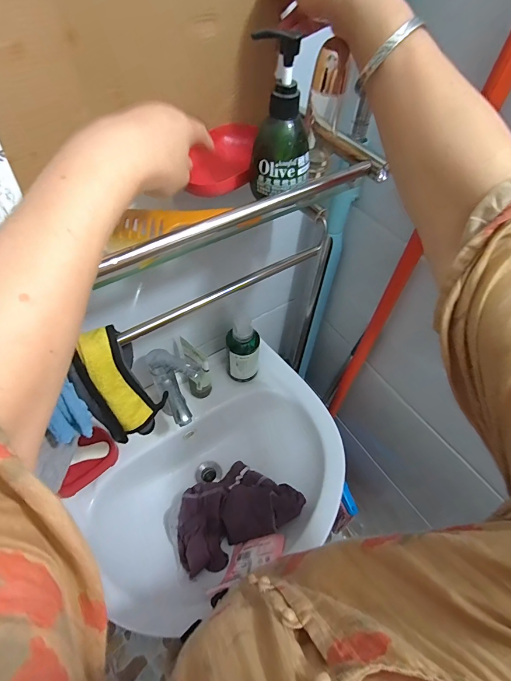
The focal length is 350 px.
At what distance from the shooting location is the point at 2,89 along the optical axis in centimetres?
28.3

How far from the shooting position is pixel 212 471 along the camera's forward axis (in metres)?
0.827

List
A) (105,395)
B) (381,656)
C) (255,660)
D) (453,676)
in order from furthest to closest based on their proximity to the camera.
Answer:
1. (105,395)
2. (255,660)
3. (381,656)
4. (453,676)

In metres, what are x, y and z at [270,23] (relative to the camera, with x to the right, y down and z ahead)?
(0.016, -0.334, 0.364)

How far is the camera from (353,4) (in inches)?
10.66

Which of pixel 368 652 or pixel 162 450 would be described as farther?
pixel 162 450

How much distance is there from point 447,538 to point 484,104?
0.977ft

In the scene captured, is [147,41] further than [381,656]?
Yes

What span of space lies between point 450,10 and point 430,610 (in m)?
0.543

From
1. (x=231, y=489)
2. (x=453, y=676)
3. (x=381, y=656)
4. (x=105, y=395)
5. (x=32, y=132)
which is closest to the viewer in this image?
(x=453, y=676)

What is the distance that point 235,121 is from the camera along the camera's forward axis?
1.409ft

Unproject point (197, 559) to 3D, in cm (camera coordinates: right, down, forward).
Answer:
(-10.5, 39.8, 62.8)

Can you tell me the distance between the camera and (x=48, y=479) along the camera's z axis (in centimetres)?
45.4

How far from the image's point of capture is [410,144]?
269mm

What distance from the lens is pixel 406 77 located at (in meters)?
0.258

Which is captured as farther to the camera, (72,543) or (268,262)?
(268,262)

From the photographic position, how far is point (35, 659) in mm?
133

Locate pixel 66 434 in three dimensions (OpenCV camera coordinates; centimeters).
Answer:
(-23.0, 11.4, 42.0)

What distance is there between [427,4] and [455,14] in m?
0.037

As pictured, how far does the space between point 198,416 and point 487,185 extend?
0.701 meters

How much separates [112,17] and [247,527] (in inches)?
30.46

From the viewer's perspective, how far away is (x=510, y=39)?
0.321 meters

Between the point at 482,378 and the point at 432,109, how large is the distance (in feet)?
0.638
